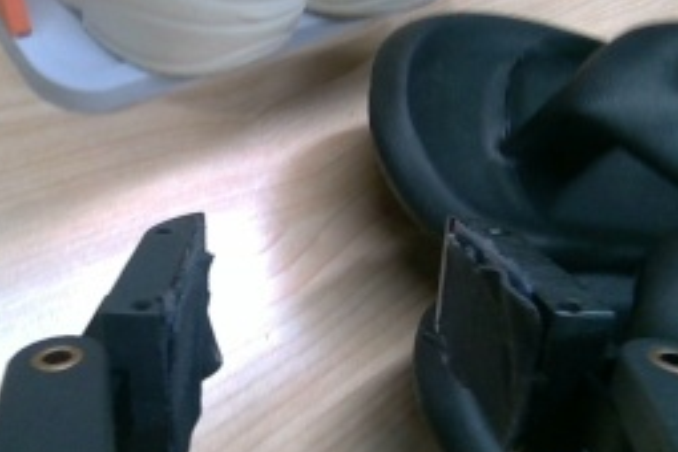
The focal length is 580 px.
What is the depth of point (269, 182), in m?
0.223
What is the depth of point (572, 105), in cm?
19.3
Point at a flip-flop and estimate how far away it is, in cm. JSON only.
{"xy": [580, 139], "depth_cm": 19.9}
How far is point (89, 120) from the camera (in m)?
0.208
